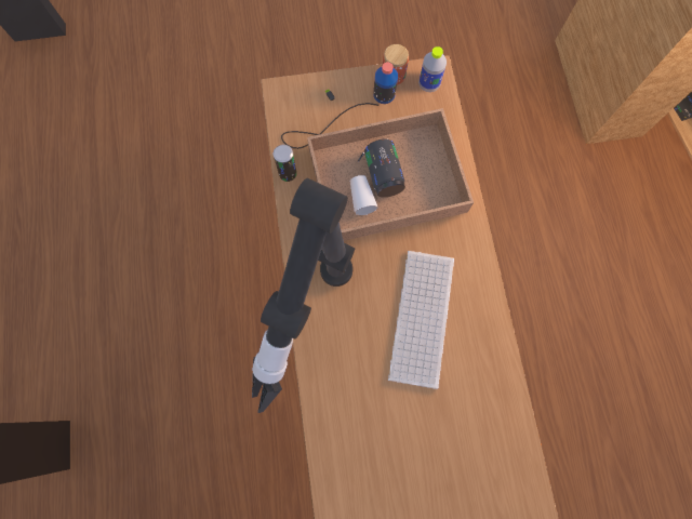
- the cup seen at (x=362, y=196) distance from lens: 146 centimeters.
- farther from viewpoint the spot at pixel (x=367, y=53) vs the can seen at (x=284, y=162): The spot at pixel (x=367, y=53).
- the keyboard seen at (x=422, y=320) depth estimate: 142 centimeters.
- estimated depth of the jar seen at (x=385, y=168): 146 centimeters.
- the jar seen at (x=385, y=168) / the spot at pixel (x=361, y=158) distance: 13 centimeters.
